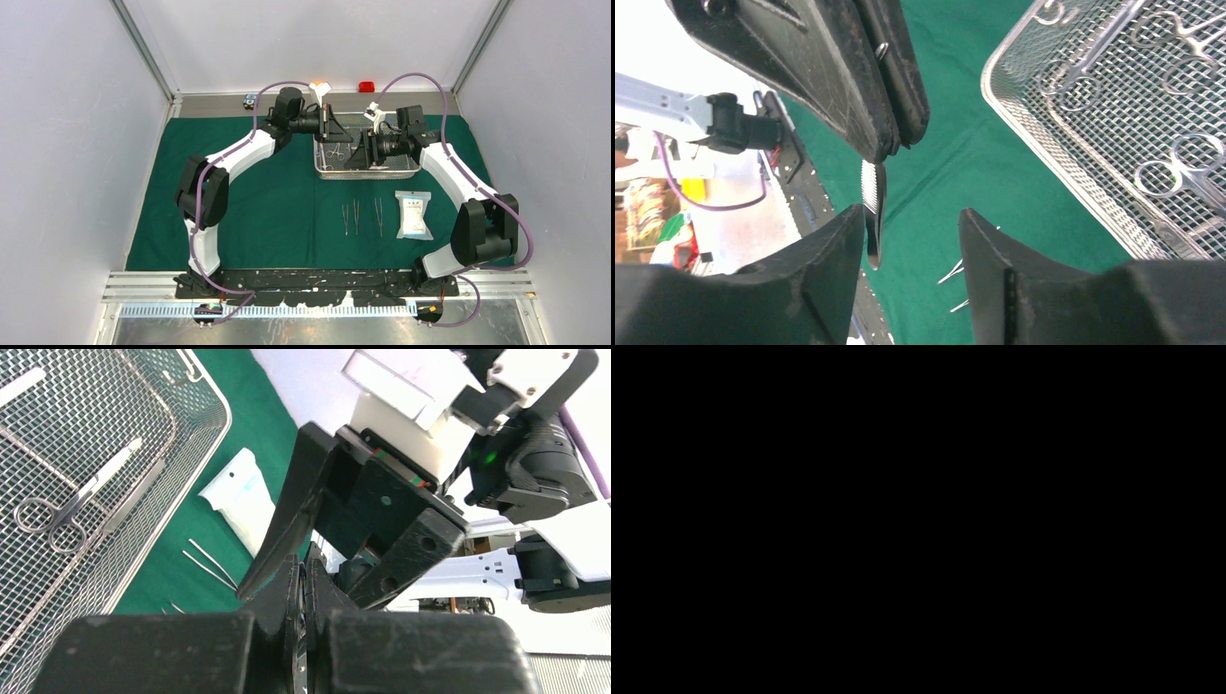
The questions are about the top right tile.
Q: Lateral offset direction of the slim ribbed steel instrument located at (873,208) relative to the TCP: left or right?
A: Left.
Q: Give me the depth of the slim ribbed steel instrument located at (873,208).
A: 10.8cm.
